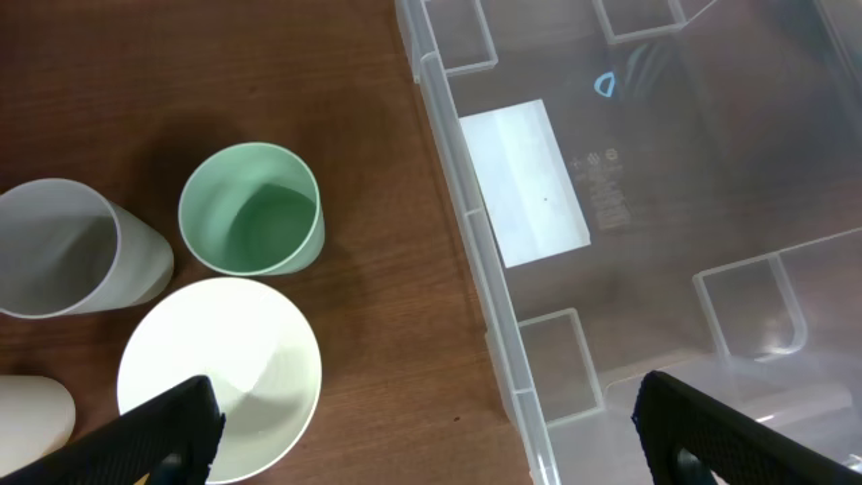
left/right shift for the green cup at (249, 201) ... 0.128 meters to the left
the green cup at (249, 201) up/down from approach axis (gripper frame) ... 0.036 meters down
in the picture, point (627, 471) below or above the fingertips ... below
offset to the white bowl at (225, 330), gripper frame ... 0.144 meters to the left / 0.116 meters down / 0.176 meters forward
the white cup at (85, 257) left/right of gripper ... left
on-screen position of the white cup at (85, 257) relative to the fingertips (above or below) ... above
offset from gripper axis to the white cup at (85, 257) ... 0.241 meters to the left / 0.069 meters down
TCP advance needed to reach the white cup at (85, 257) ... 0.195 meters
